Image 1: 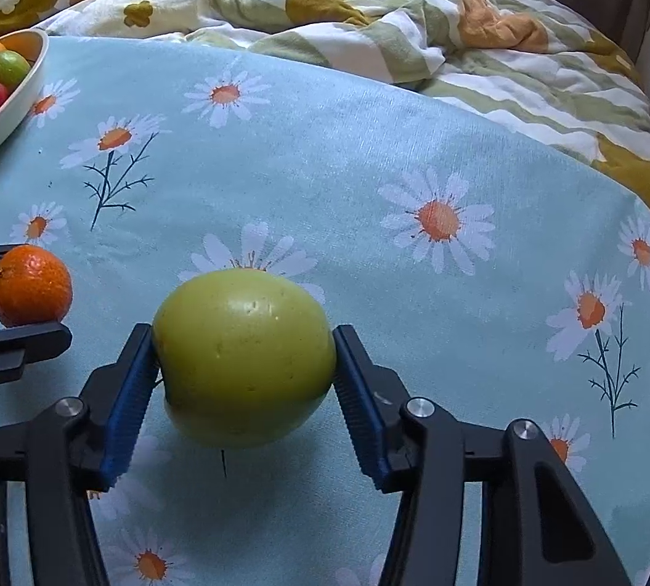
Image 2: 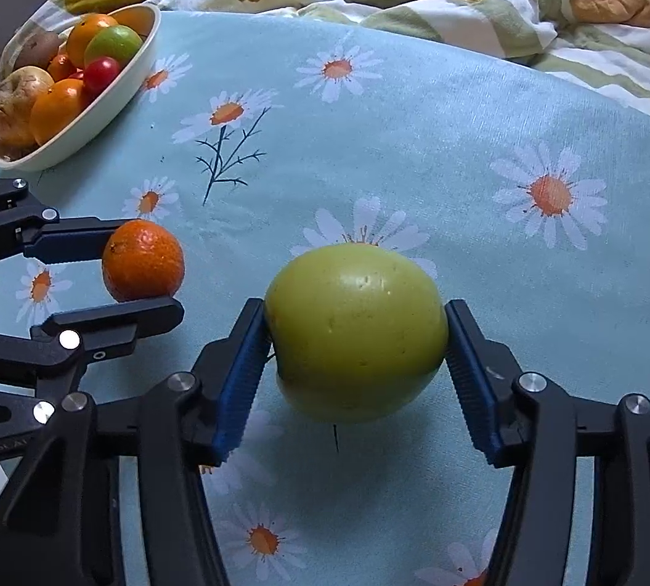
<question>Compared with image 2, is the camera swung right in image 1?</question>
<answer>yes</answer>
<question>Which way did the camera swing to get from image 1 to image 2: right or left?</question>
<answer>left</answer>
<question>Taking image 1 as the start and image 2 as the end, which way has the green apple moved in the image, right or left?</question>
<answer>right</answer>
